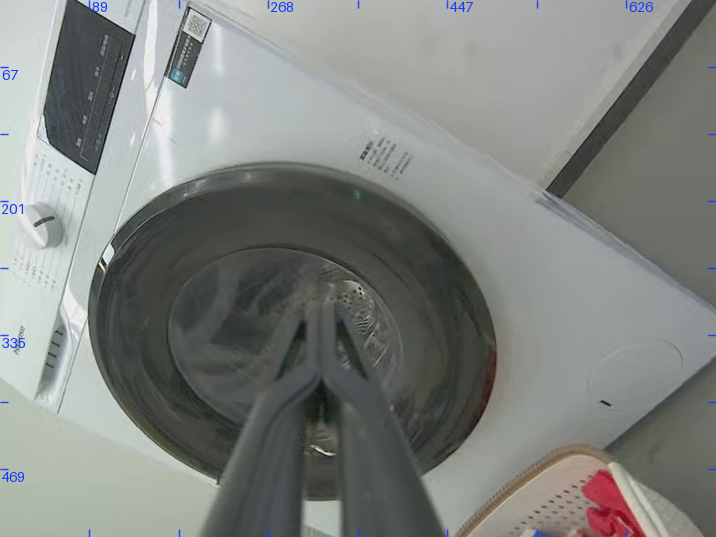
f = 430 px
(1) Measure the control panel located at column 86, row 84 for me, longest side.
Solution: 14.8 cm
